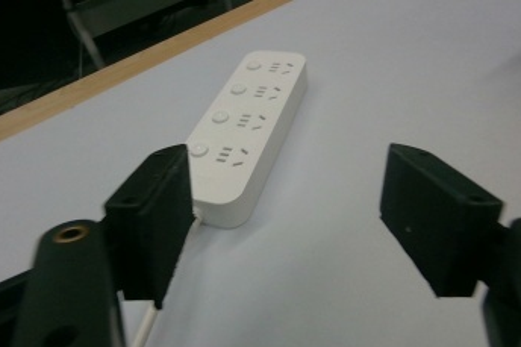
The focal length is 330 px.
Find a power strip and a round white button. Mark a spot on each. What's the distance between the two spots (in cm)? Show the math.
Power strip: pixel (237, 138), depth: about 27.1 cm
Round white button: pixel (199, 149), depth: about 26.5 cm
Difference in the image plane: about 3.1 cm
Depth difference = 27.1 - 26.5 = 0.6 cm
Straight-line distance = sqrt(difference in the image plane^2 + depth difference^2) = sqrt(3.1^2 + 0.6^2) = 3.2 cm
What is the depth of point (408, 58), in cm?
37.0
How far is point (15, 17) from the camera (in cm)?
149.3
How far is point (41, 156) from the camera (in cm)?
33.6
